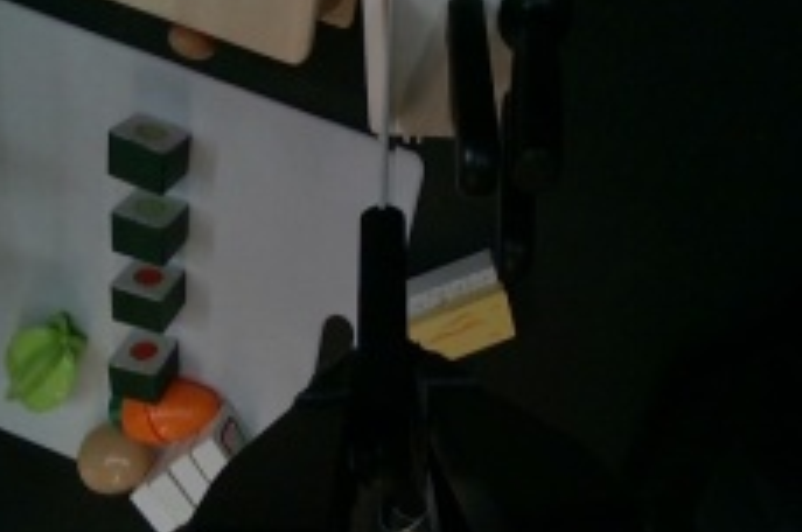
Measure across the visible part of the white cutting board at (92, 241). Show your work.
Actual span ≈ 28.6 cm
Edges: (21, 433), (160, 59)
Apparent span = √((160 - 21)² + (433 - 59)²) = 399 px
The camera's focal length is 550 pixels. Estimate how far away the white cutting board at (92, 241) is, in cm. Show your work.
Distance = focal length · actual span / apparent span = 550 · 28.6 / 399 = 39.4 cm
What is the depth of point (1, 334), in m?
0.436
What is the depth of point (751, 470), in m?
0.312
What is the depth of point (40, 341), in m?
0.389
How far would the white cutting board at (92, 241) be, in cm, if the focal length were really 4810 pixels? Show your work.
Distance = focal length · actual span / apparent span = 4810 · 28.6 / 399 = 344.8 cm
